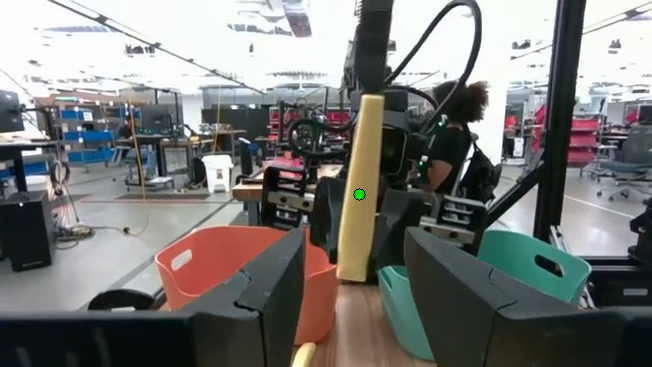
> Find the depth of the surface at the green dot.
around 0.193 m
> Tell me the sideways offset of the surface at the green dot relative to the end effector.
right 0.008 m
